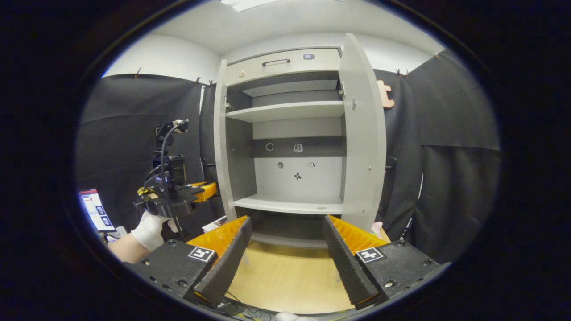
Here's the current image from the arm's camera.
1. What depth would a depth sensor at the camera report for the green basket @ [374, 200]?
I can't spot any green basket.
